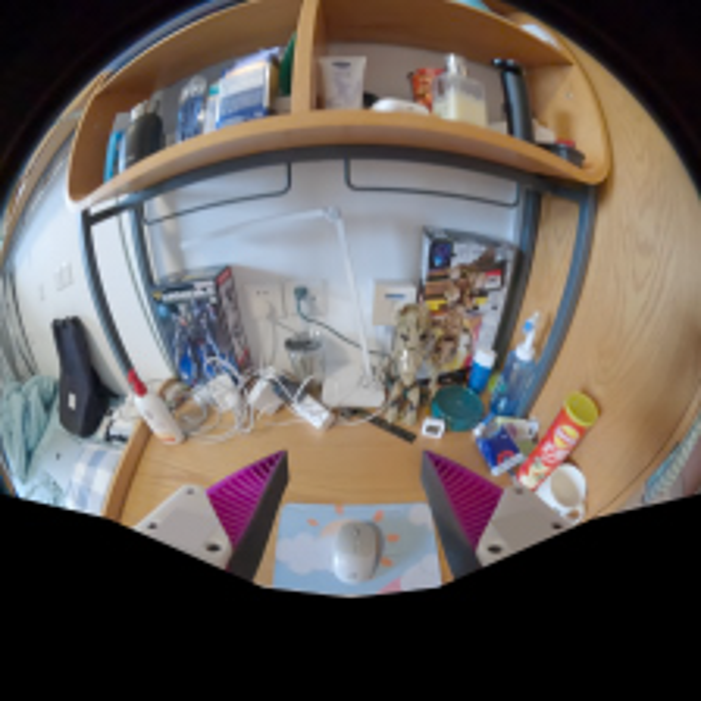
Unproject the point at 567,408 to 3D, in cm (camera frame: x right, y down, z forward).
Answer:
(33.0, 9.0, 30.9)

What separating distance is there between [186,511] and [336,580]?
0.371 m

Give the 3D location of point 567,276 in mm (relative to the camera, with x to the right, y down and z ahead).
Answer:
(379, -127, 351)

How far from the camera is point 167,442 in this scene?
19.41 inches

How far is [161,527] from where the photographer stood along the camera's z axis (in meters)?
0.061

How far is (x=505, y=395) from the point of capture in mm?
550

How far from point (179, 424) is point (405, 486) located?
530mm

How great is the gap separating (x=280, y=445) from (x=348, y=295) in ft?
1.166

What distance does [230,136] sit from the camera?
0.587 ft

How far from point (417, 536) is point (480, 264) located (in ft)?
1.672

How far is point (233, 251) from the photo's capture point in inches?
20.90

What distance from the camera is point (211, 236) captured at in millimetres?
451

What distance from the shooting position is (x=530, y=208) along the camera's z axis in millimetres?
417

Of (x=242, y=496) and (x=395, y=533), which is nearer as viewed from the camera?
(x=242, y=496)

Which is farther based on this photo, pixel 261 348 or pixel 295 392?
pixel 261 348

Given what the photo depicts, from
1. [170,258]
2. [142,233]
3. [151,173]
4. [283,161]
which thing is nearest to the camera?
[151,173]

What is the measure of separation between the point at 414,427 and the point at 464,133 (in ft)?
1.756

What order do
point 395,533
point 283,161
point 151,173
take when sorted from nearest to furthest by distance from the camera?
point 151,173 → point 283,161 → point 395,533

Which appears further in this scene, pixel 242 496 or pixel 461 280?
pixel 461 280

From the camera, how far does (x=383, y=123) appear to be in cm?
18.3

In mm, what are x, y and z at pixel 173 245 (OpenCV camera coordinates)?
(-416, -244, 507)

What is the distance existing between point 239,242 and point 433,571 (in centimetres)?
71.8

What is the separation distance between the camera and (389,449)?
52.1 centimetres
